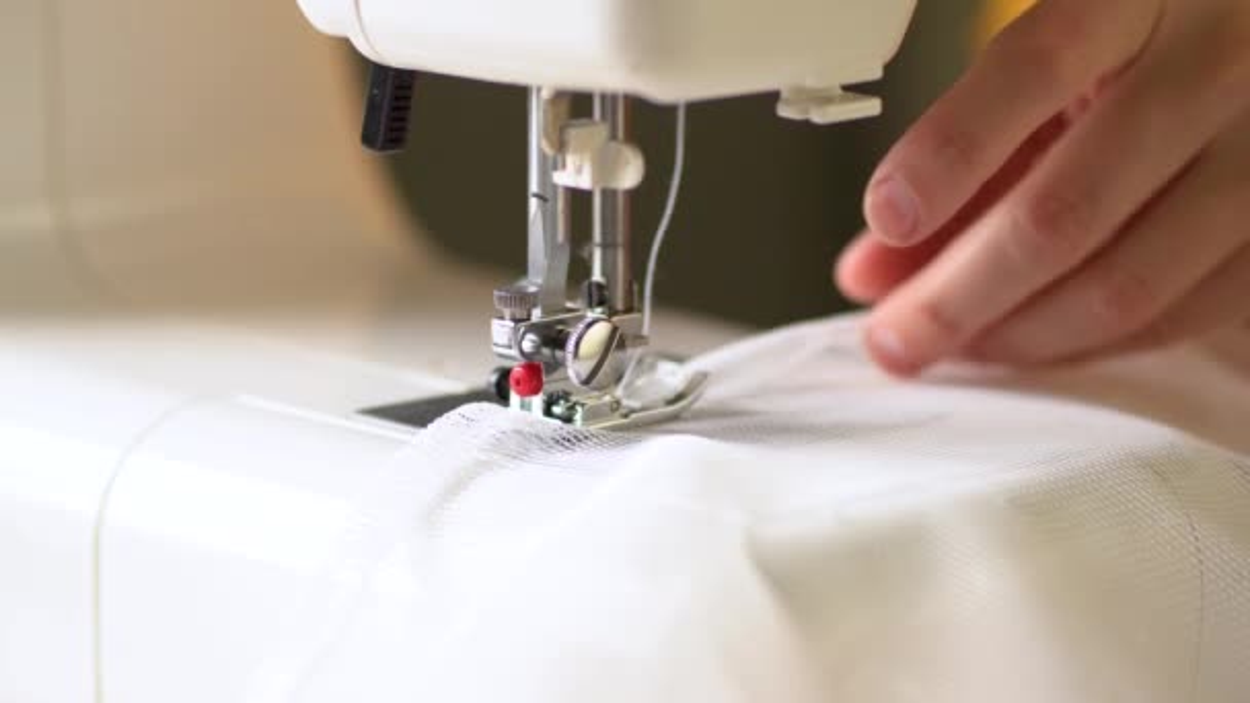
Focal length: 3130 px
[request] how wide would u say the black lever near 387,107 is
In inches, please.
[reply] About 0.3 in.
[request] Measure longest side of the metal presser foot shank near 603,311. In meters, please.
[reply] Estimated 0.058 m.
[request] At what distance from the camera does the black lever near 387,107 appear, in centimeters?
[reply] The depth is 56.1 cm.
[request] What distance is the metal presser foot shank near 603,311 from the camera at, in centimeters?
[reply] It's 56.0 cm away.
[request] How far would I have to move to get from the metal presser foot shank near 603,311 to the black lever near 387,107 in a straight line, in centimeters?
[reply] It's about 5.3 cm.
